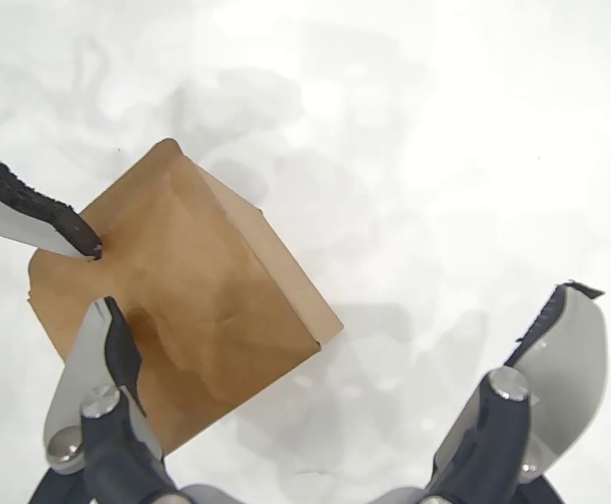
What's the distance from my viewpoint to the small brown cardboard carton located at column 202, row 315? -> Around 0.119 m.
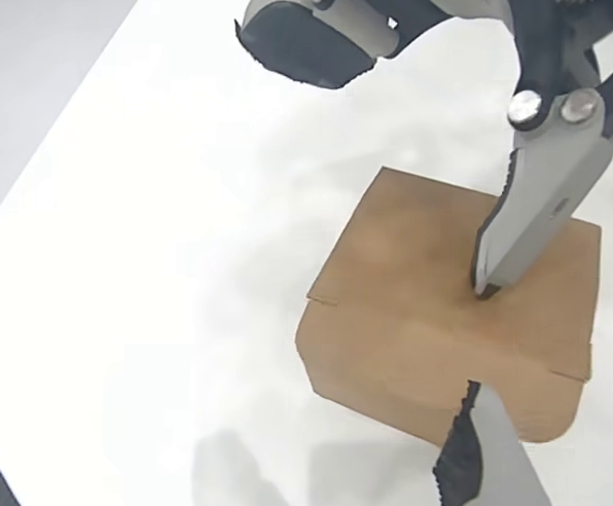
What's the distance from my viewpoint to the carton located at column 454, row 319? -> Around 0.174 m.
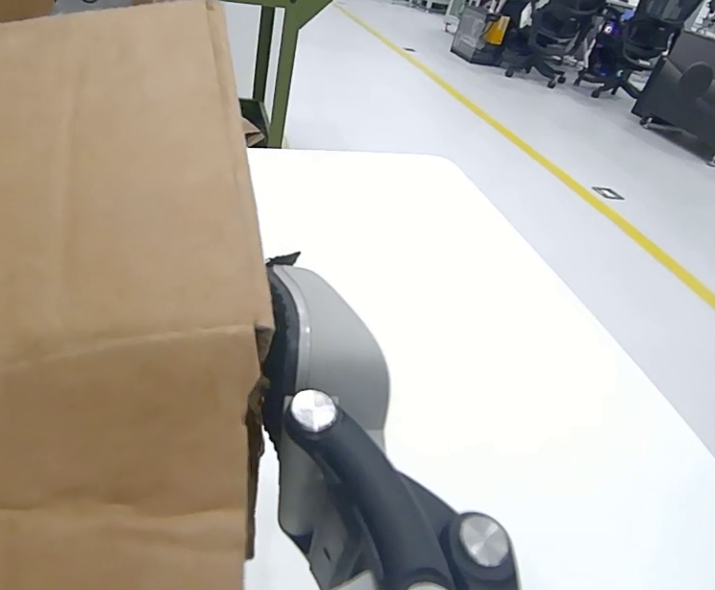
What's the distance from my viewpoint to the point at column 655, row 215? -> Around 2.492 m.
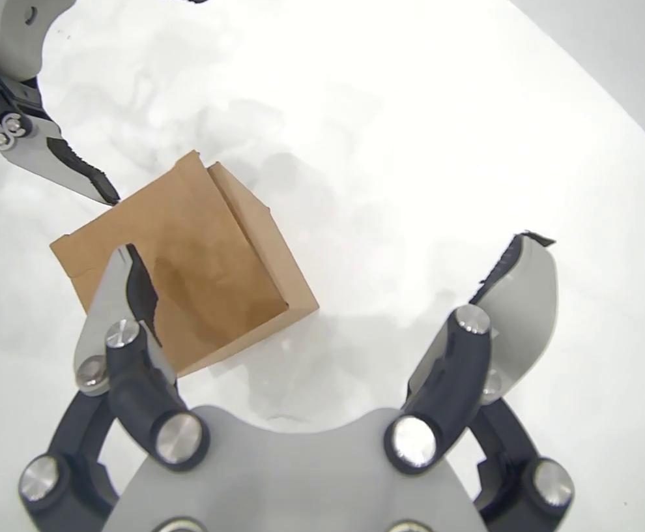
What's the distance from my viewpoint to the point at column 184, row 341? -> Around 0.149 m.
